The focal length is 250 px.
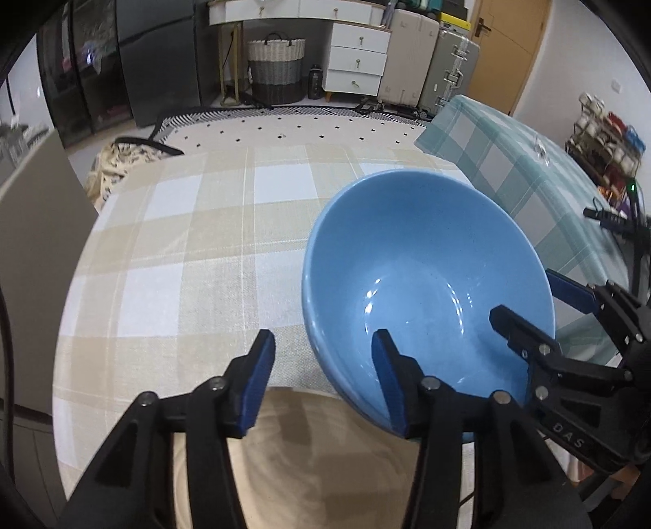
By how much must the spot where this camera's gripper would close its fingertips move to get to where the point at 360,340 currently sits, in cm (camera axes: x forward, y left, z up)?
(3.2, -2.5, -1.3)

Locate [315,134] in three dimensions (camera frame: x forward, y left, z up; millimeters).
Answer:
(1058, 35, 640)

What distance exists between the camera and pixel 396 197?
0.17 meters

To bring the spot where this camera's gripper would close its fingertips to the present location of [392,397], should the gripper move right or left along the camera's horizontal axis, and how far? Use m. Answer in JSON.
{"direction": "right", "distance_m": 0.025}

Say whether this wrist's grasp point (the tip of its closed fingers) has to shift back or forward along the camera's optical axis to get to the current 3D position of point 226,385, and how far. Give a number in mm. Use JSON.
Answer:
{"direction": "back", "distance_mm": 59}

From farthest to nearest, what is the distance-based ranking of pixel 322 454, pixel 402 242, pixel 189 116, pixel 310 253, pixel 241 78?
pixel 241 78, pixel 189 116, pixel 402 242, pixel 322 454, pixel 310 253

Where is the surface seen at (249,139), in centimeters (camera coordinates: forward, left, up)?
(99.0, 33.7, 59.2)

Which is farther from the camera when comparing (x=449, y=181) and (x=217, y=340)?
(x=217, y=340)

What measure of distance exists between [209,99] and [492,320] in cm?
174.6

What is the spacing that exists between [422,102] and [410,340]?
69.09 inches

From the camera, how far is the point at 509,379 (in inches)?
4.63

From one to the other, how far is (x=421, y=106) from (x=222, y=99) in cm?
133.5

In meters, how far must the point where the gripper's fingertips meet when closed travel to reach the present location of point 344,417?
0.07

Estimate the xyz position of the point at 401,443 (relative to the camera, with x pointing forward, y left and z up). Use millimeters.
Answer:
(129, -51, -114)

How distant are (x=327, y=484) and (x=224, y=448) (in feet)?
0.45

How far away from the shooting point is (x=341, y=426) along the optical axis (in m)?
0.14

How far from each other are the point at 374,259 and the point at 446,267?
6.2cm

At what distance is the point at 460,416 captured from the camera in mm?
57

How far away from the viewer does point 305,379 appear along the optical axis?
0.18 m

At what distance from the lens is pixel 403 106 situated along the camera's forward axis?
53.22 inches

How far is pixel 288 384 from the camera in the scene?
6.97 inches

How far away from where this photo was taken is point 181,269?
0.723ft

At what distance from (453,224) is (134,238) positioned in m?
0.33

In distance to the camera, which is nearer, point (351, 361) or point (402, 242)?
point (351, 361)

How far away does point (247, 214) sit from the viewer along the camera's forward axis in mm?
266

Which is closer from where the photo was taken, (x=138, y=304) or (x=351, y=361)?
(x=351, y=361)

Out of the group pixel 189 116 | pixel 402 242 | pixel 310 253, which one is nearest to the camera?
pixel 310 253
